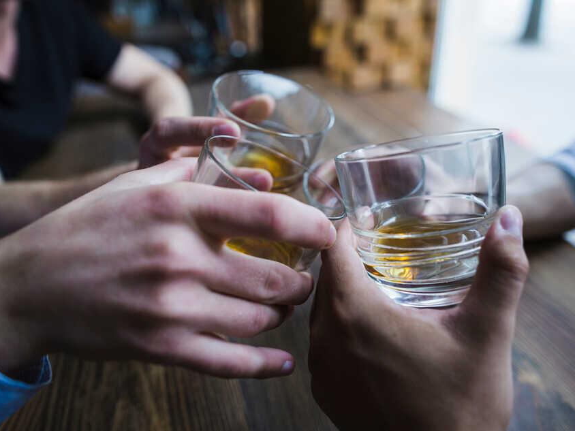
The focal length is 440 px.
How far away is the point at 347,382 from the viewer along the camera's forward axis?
1.06 ft

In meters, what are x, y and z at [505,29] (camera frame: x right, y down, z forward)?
(1.66, -1.41, 3.26)

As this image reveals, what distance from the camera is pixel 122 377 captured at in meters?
0.45

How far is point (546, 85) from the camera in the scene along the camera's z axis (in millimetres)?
2717

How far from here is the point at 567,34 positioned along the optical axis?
2.98 metres

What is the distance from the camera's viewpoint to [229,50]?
4063 mm

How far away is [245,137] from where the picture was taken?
0.50 m

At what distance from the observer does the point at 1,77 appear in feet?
3.48

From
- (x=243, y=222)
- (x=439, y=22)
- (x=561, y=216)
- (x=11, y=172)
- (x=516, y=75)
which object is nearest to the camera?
(x=243, y=222)

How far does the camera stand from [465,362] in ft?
0.96

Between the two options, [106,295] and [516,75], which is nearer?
[106,295]

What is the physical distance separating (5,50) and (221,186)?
1.10m

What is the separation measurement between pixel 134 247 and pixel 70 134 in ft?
3.32

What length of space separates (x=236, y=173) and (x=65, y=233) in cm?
19

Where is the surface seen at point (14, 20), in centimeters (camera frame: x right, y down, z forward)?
(-69, -50, 112)

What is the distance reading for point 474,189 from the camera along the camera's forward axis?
0.39 m

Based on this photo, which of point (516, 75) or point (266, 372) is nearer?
point (266, 372)

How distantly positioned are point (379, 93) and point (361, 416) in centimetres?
109

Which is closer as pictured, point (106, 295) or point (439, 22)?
point (106, 295)

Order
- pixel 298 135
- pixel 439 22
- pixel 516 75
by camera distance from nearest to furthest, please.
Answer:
pixel 298 135 → pixel 439 22 → pixel 516 75

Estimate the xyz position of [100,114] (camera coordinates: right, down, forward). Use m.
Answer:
(-0.53, -0.28, 1.24)

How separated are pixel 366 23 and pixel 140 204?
46.2 inches

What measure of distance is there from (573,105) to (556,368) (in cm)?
256
